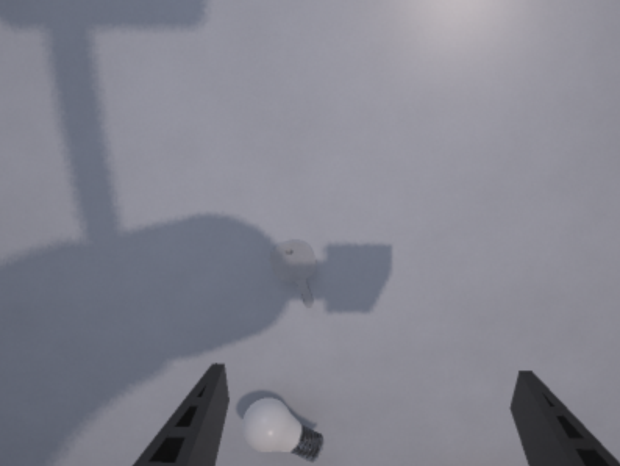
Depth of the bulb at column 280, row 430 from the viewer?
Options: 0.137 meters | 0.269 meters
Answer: 0.269 meters
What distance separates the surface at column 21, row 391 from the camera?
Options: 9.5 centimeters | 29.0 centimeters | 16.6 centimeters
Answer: 29.0 centimeters
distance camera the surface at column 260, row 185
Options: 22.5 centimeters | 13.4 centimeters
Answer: 22.5 centimeters
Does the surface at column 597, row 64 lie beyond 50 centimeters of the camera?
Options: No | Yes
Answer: No
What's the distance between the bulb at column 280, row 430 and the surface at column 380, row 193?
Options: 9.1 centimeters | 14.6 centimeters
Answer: 14.6 centimeters
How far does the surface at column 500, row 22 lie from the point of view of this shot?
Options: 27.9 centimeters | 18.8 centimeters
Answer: 18.8 centimeters
